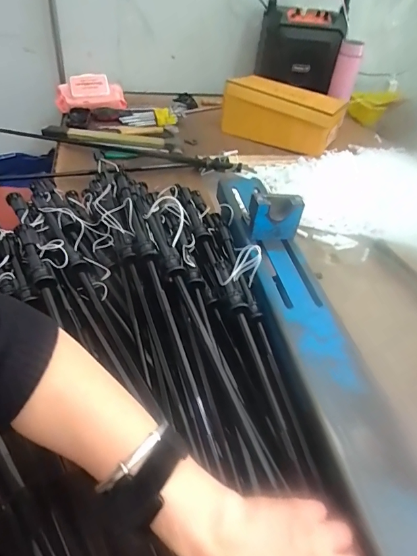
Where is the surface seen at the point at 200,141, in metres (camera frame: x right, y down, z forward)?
(-0.020, -0.352, 0.985)

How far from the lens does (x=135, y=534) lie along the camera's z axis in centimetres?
32.2

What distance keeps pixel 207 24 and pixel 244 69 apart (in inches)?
8.62

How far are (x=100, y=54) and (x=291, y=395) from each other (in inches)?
50.60

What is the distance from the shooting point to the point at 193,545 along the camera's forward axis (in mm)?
249

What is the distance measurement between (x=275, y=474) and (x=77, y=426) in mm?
197

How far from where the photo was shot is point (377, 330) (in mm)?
584

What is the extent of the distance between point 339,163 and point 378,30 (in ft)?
2.97

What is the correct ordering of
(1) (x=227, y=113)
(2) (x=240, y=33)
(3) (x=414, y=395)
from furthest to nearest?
(2) (x=240, y=33), (1) (x=227, y=113), (3) (x=414, y=395)

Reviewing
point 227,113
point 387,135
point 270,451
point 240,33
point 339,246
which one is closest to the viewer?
point 270,451

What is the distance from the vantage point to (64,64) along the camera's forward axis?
1240mm

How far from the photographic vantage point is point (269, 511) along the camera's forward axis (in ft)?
0.90

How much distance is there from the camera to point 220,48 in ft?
4.52

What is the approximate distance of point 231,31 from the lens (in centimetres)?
133.1

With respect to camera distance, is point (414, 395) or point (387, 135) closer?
point (414, 395)

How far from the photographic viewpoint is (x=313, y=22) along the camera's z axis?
3.346 ft

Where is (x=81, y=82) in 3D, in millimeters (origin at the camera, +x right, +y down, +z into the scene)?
(-341, -524, 1023)

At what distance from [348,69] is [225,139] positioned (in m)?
0.39

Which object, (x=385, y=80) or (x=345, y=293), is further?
(x=385, y=80)

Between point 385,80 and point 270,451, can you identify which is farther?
point 385,80

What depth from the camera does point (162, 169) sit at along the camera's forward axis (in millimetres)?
849

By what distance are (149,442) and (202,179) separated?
67.8 centimetres

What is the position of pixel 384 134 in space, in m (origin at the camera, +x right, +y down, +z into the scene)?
(0.528, -0.429, 1.142)
